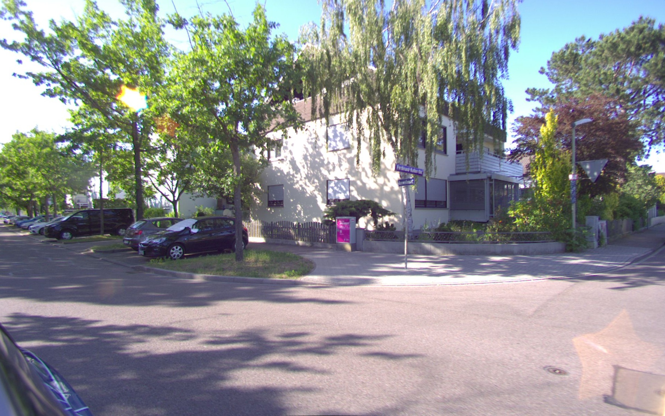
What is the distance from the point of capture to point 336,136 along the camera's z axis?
17709 mm

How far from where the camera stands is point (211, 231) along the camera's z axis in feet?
42.2

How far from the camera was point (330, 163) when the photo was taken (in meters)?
17.8

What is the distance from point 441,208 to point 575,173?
6.32m

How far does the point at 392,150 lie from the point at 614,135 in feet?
30.2

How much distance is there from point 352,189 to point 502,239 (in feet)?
24.1

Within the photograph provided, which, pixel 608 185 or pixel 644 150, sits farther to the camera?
pixel 608 185

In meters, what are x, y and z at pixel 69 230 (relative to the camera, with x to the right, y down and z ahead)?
(-16.46, 1.46, 22.05)

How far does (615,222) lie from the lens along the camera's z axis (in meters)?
18.4

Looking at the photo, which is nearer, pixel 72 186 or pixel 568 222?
pixel 568 222

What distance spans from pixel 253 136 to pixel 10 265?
9066 mm

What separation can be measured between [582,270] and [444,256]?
11.9 feet

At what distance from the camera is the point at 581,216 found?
12.9m

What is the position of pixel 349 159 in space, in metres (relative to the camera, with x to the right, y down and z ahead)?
(1.11, -2.23, 16.95)

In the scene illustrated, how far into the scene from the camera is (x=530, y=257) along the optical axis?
1097cm

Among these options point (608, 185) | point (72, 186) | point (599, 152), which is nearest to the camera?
point (599, 152)

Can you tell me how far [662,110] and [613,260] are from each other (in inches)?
616

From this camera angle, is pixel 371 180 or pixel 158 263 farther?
pixel 371 180

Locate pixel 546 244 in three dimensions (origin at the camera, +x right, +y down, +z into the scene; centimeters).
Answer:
(734, 123, 1158)

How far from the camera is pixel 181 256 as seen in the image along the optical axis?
1213cm

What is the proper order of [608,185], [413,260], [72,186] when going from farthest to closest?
[72,186] > [608,185] > [413,260]

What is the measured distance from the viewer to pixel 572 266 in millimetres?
9563

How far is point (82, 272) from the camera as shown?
979 cm
